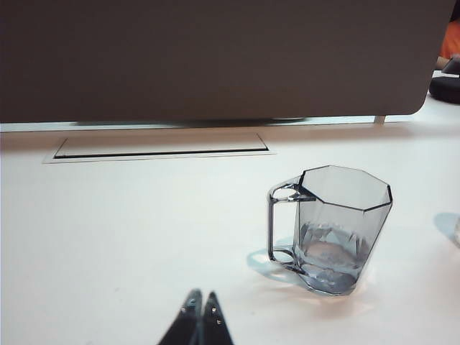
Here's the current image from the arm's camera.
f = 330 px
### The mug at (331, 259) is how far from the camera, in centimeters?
28.7 cm.

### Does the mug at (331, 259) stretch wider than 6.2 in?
No.

